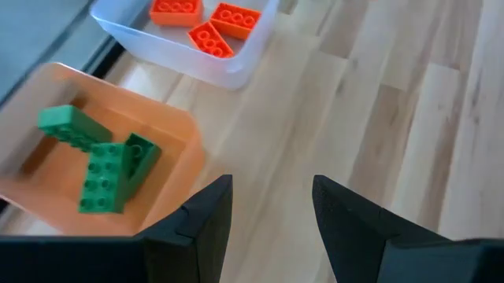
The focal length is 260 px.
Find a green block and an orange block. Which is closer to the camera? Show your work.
Green block: pixel (65, 124), depth ~ 22.6 cm
Orange block: pixel (179, 12), depth ~ 32.3 cm
Comparison: 22.6 < 32.3
Answer: green block
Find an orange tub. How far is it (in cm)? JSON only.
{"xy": [42, 165], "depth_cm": 28.1}
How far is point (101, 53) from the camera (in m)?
0.315
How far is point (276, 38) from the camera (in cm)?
32.4
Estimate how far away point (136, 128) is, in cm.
28.9
